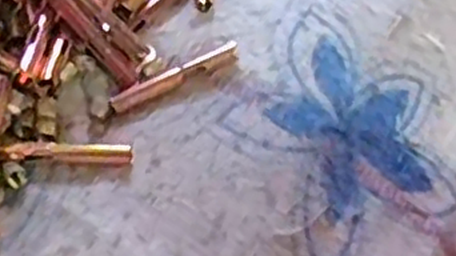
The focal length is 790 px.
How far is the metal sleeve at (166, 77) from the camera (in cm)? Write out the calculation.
Edge pixels: (111, 109), (237, 48)
Real size ≈ 6.7 cm
Size in pixels = √((237 - 111)² + (109 - 48)²) = 140 px
Distance from the camera = focal length · real size / size in pixels = 790 · 6.7 / 140 = 37.8 cm
